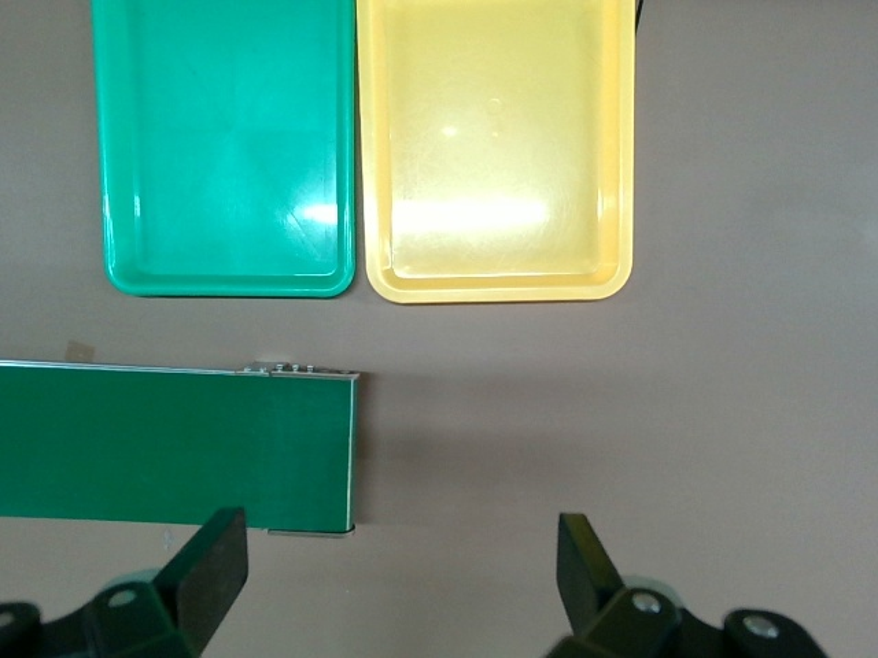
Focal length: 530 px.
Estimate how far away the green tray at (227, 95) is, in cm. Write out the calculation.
Actual size ≈ 25.0 cm
Edges: (100, 148), (353, 148)
Size in pixels = 353 − 100 = 253 px
Depth = focal length × actual size / size in pixels = 530 × 25.0 / 253 = 52.4 cm
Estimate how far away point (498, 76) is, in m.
0.535
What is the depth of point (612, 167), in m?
0.528
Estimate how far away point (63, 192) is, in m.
0.547
